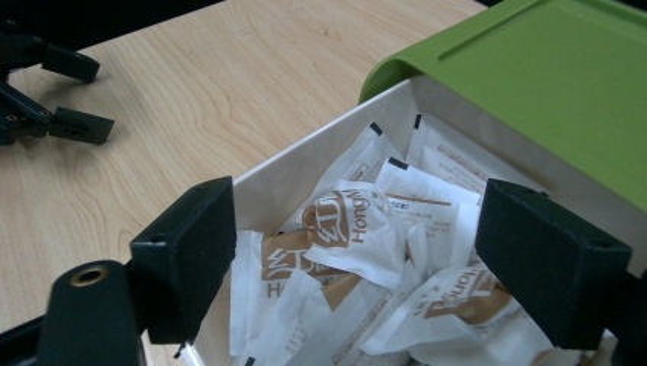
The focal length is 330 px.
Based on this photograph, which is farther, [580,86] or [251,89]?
[251,89]

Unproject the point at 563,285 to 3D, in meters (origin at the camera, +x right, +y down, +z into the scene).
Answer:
(0.048, 0.021, 0.066)

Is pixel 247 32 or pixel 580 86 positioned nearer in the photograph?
pixel 580 86

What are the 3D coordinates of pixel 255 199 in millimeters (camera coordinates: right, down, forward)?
(-26, 6, 130)

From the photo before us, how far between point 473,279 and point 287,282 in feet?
0.23

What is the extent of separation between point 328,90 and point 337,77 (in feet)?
0.08

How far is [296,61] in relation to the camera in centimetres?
34.8

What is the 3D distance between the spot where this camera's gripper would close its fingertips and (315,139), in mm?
32

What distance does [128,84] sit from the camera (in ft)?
1.07

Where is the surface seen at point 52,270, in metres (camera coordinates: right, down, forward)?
(-0.176, 0.057, 0.214)

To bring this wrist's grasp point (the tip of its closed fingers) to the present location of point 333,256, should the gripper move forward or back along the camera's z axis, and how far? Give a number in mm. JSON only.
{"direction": "forward", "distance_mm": 24}

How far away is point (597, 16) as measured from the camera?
168mm

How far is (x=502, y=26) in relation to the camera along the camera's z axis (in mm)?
158

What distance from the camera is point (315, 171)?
0.14m

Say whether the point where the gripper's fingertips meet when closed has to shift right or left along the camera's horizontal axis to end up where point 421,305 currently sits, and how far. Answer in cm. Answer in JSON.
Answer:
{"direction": "right", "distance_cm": 2.6}

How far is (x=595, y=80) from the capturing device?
0.447 ft

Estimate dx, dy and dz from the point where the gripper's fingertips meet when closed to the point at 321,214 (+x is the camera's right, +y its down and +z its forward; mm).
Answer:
(-10, 6, 16)

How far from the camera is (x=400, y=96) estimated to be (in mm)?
149

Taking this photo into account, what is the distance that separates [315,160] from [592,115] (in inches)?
4.19

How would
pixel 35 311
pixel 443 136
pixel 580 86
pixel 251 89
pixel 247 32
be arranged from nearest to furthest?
pixel 580 86 < pixel 443 136 < pixel 35 311 < pixel 251 89 < pixel 247 32

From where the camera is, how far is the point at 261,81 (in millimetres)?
329

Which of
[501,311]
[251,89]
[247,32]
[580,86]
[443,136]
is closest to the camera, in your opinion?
[501,311]

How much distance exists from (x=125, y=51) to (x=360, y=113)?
0.34 metres

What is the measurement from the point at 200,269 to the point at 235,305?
2.75 inches

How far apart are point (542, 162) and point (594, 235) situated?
7.1 centimetres

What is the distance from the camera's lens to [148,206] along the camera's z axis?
243 millimetres

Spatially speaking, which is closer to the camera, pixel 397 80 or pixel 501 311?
pixel 501 311
